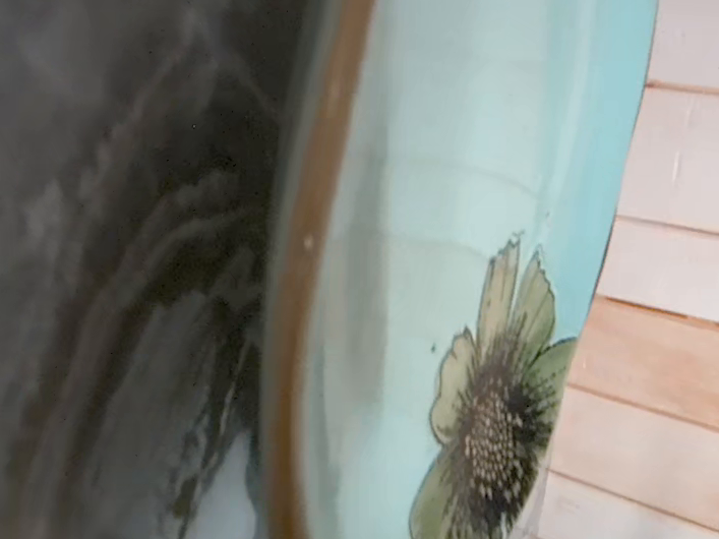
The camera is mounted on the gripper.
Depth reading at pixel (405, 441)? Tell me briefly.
Depth: 5.7 inches.
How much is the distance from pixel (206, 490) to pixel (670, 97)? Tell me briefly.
About 13.3 inches.
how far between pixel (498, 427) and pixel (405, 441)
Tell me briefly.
Best guess: 2.5 inches.
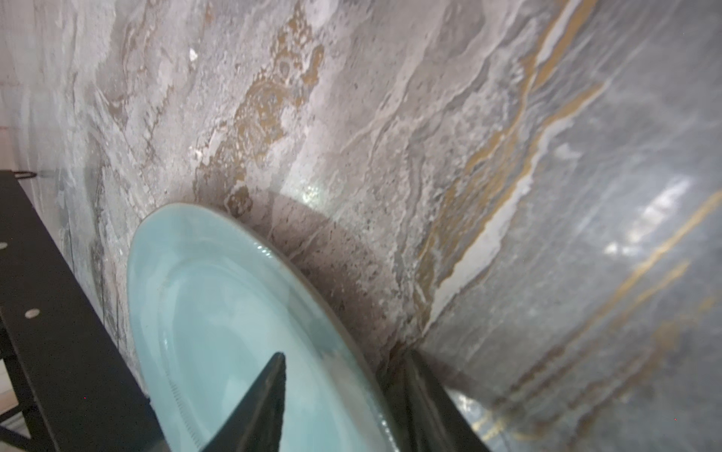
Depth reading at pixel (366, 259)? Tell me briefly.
Depth: 3.9 inches.
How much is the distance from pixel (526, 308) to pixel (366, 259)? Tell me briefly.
About 2.0 inches.
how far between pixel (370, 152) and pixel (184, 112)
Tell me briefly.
Best guess: 4.6 inches.
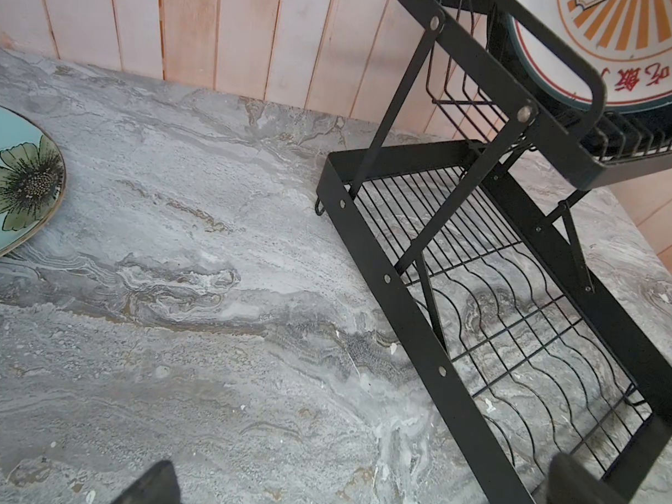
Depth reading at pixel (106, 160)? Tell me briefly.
Depth: 16.4 inches.
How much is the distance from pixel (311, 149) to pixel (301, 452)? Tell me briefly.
About 14.4 inches.
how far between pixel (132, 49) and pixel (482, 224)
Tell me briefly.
Best guess: 20.9 inches.
